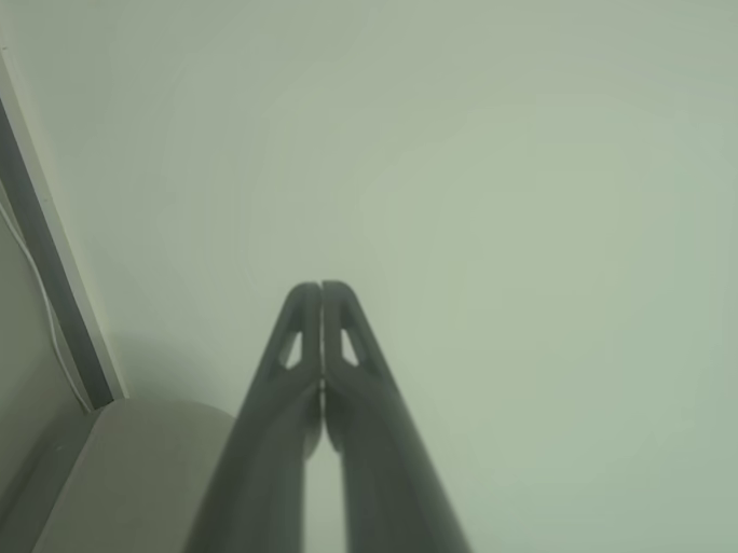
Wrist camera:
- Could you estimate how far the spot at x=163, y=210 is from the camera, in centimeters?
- About 78.7 centimeters.
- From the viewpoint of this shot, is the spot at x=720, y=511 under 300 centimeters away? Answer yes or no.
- Yes.
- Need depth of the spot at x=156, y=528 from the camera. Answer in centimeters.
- About 65.0 centimeters.
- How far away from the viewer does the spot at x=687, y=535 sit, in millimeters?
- About 1162 millimeters.
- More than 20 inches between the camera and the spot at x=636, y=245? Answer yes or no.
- Yes.
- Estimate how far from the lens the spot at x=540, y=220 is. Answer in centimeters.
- About 79.2 centimeters.
